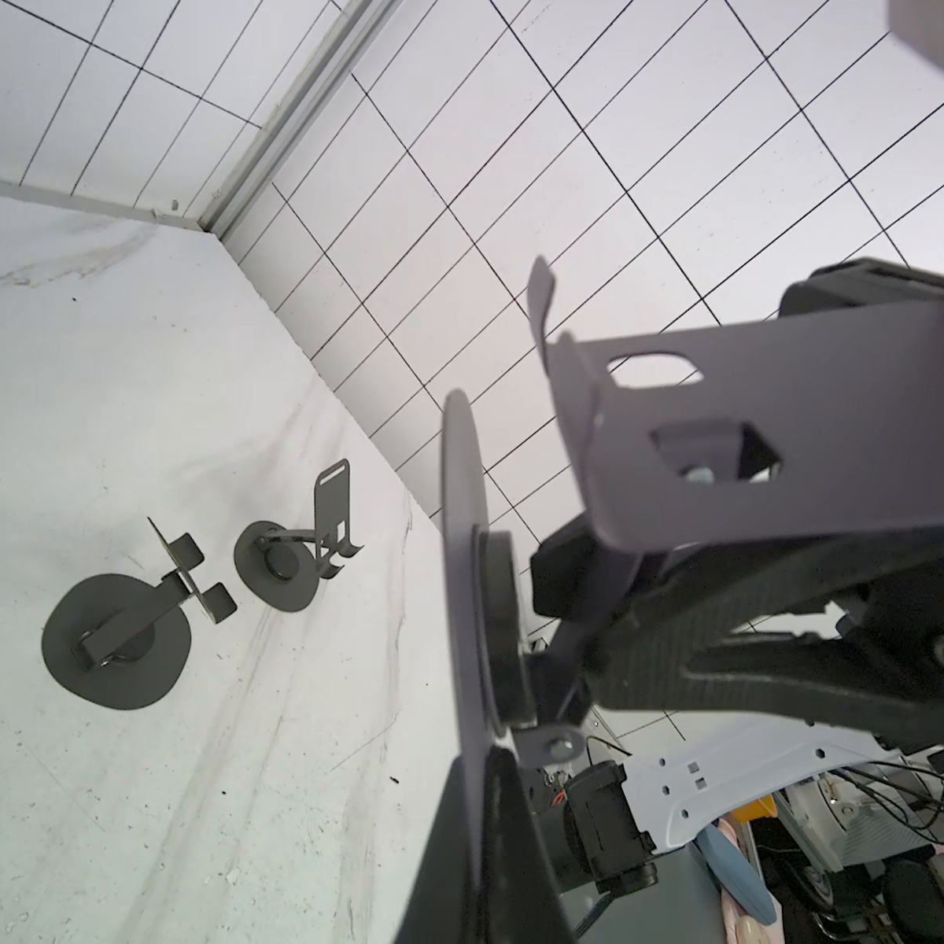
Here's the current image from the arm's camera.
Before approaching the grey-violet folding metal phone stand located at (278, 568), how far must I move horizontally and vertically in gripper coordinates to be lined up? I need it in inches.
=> left: 6.1 and down: 7.3
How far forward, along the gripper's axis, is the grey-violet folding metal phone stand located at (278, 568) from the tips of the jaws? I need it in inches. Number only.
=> 12.2
